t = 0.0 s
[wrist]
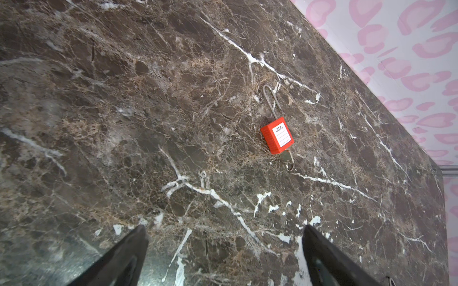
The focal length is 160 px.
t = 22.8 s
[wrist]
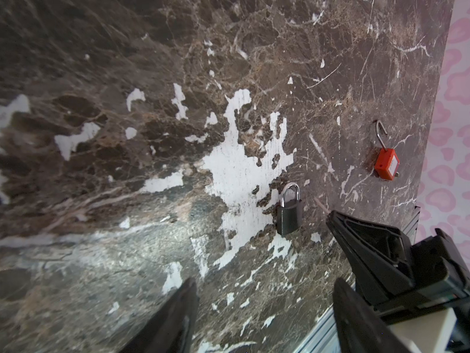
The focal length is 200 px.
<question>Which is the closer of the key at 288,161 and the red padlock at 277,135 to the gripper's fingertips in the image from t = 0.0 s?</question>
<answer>the red padlock</answer>
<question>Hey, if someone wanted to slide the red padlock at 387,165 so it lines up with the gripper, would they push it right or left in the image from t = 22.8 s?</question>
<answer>left</answer>
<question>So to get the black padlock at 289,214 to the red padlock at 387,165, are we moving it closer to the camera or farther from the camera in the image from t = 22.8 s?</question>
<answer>farther</answer>
